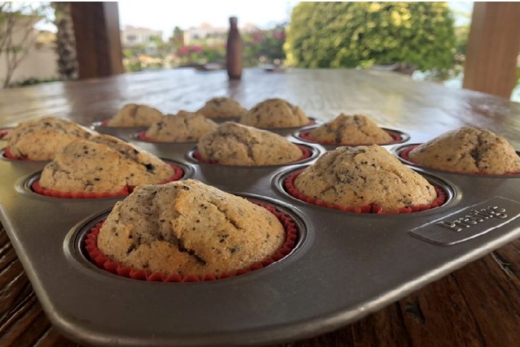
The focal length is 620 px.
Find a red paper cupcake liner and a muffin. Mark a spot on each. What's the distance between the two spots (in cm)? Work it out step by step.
Red paper cupcake liner: pixel (177, 278), depth ≈ 20.4 cm
Muffin: pixel (188, 230), depth ≈ 21.1 cm
Gap across the image ≈ 1.5 cm
Depth gap = 21.1 − 20.4 = 0.7 cm
Distance = √(gap across the image² + depth gap²) = √(1.5² + 0.7²) = 1.7 cm
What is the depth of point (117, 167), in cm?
25.8
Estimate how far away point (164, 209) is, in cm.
21.5
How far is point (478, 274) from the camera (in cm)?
22.1
